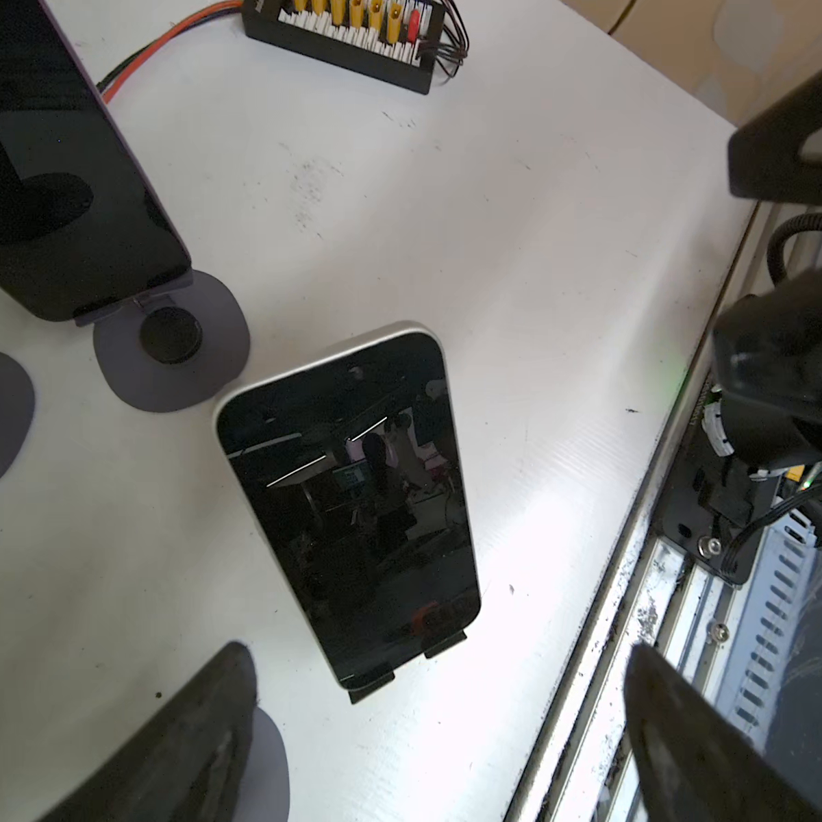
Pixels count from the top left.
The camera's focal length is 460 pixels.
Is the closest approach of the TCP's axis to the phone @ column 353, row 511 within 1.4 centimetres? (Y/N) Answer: N
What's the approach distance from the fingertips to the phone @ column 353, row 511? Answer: About 6.3 centimetres
